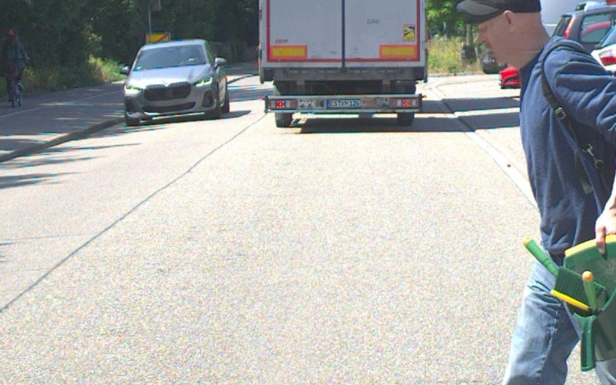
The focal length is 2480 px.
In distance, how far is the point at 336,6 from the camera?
3719 centimetres

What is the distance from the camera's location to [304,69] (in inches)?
1473

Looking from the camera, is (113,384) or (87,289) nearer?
(113,384)

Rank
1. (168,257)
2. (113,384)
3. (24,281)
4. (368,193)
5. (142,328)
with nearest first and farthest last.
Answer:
(113,384), (142,328), (24,281), (168,257), (368,193)

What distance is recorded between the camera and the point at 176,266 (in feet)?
54.2

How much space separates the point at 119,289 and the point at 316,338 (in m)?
2.72

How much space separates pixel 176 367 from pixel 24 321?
2213 millimetres

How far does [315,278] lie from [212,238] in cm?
290

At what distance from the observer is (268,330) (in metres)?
13.1

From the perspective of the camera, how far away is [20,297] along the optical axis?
14.8m

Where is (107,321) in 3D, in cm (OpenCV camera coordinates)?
(-109, 70, 1356)

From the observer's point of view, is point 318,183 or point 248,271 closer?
point 248,271

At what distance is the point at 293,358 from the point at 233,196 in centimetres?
1094

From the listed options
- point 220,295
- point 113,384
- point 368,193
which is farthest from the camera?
point 368,193

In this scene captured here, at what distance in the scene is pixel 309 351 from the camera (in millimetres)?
12195

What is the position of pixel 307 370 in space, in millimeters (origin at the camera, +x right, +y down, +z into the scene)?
(-3, 825, 11593)

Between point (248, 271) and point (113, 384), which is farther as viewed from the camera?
point (248, 271)

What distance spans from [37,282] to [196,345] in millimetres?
3416

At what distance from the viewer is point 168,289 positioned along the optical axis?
49.7 ft

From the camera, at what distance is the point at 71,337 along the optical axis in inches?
510

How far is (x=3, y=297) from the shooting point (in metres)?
14.8

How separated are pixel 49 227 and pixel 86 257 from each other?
10.6ft

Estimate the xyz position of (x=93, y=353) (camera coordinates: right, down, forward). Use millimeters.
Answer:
(-1048, 782, 12184)
